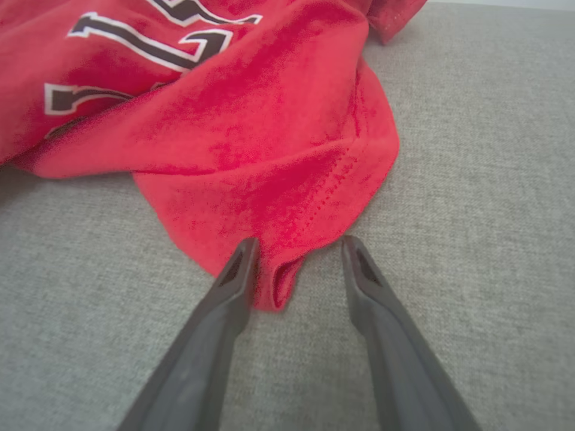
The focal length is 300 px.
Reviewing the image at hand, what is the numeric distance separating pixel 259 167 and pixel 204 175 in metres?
0.023

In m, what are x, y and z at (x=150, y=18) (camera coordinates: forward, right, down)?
(0.145, -0.063, -0.091)

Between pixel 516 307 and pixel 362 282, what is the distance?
0.050m

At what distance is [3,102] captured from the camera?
0.411ft

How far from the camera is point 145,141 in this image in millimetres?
133

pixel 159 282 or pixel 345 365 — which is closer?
pixel 345 365

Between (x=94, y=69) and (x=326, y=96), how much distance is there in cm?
10.1

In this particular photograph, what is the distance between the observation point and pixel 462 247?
0.097 meters

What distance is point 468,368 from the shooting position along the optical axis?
0.250 feet

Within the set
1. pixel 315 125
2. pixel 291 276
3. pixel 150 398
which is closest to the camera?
pixel 150 398

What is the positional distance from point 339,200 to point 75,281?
0.363ft

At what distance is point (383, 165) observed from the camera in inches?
4.58

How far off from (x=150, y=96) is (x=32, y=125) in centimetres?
5.1

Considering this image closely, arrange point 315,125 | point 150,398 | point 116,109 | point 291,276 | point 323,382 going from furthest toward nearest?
point 116,109, point 315,125, point 291,276, point 323,382, point 150,398

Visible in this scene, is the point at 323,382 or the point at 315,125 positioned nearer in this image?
the point at 323,382

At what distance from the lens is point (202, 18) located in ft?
0.510

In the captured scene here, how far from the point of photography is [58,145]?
0.144 m

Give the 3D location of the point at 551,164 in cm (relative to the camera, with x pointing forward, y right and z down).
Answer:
(11.0, 10.8, -2.1)

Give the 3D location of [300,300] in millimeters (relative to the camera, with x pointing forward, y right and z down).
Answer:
(99, 5, 29)

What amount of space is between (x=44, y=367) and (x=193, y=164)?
92mm

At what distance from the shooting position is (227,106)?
13.8 cm

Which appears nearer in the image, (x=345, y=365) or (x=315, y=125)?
(x=345, y=365)

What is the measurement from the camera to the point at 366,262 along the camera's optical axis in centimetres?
9.0
